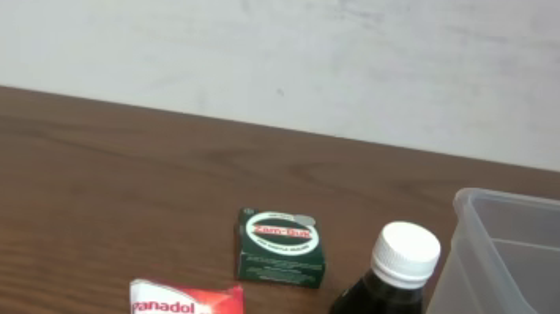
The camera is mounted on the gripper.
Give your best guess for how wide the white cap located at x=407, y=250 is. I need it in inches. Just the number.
1.1

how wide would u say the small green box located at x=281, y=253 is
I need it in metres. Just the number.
0.061

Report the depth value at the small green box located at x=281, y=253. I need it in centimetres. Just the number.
36.8

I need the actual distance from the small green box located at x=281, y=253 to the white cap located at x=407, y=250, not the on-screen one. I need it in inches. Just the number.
5.4

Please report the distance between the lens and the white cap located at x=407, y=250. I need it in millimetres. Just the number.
239

